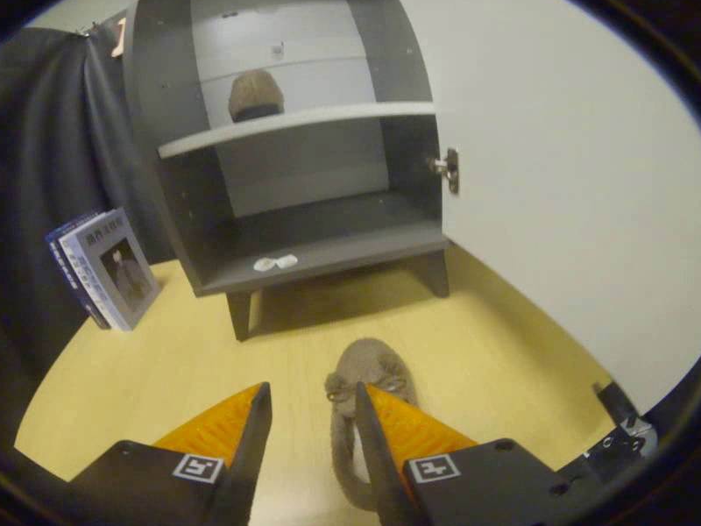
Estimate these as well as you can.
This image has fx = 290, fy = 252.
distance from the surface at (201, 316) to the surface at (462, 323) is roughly 44.5 cm
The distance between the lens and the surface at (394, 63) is 36.6 cm.
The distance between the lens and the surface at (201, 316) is 46.9 cm.
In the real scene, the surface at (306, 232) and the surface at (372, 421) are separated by 39.1 cm, point to point.
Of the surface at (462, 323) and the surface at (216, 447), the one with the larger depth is the surface at (462, 323).
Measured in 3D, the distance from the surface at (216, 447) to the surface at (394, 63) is 56.0 cm.
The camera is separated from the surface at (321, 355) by 37.3 cm.
